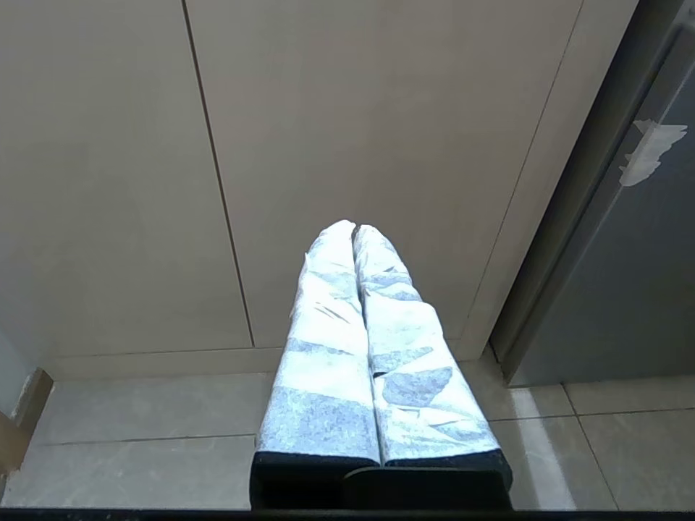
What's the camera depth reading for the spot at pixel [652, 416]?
1.137 m
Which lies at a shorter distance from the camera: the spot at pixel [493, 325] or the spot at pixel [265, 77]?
The spot at pixel [265, 77]
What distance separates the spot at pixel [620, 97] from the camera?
0.693 m
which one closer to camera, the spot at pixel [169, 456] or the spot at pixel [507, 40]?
The spot at pixel [507, 40]
